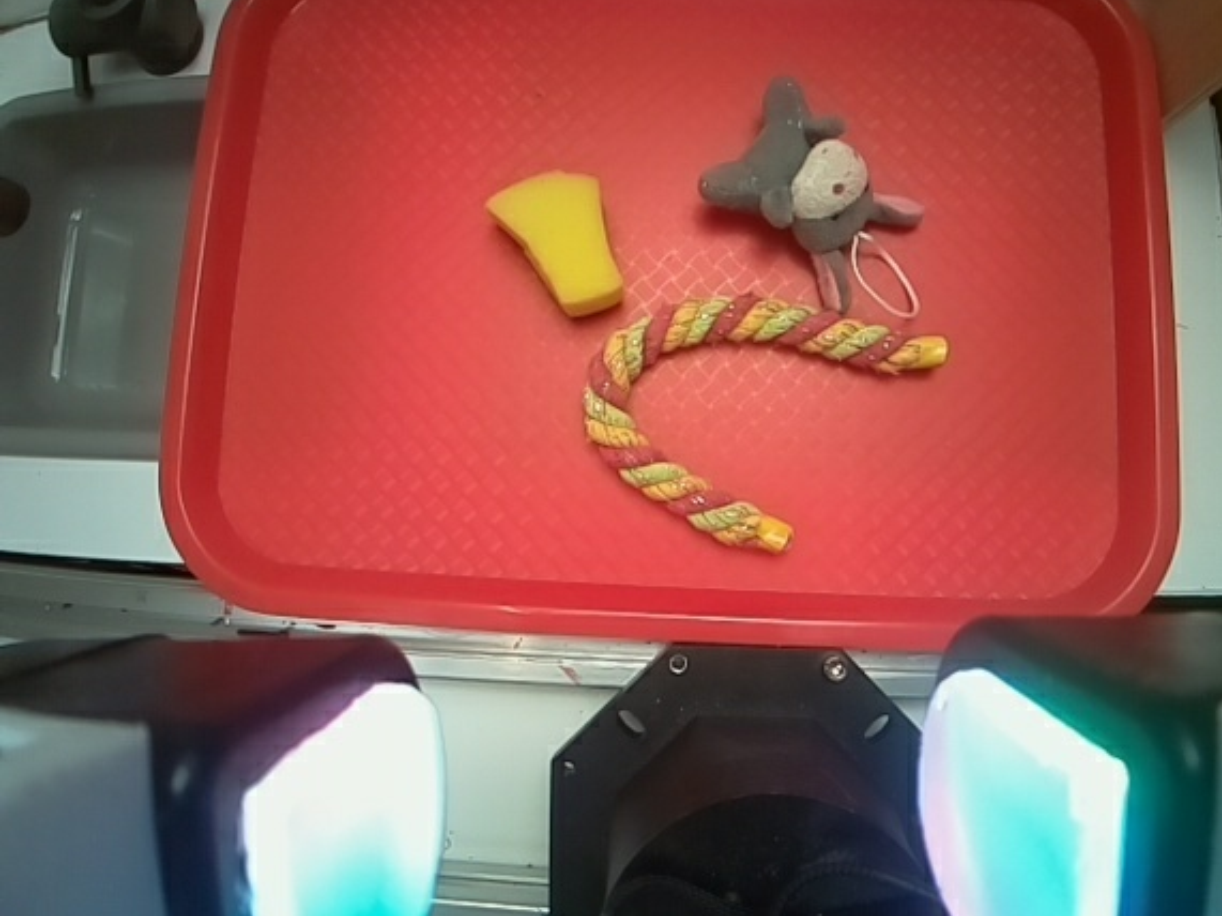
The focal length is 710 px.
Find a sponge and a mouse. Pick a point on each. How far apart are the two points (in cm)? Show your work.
Sponge: at (559, 240), depth ≈ 29.1 cm
Mouse: at (803, 172), depth ≈ 27.4 cm
Offset in the image plane ≈ 10.0 cm
Depth offset = 29.1 - 27.4 = 1.7 cm
Straight-line distance = sqrt(offset in the image plane^2 + depth offset^2) = sqrt(10.0^2 + 1.7^2) = 10.1 cm
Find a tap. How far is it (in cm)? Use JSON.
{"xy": [108, 3], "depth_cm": 28.5}
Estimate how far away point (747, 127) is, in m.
0.305
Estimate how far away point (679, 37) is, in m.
0.310
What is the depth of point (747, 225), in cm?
30.1
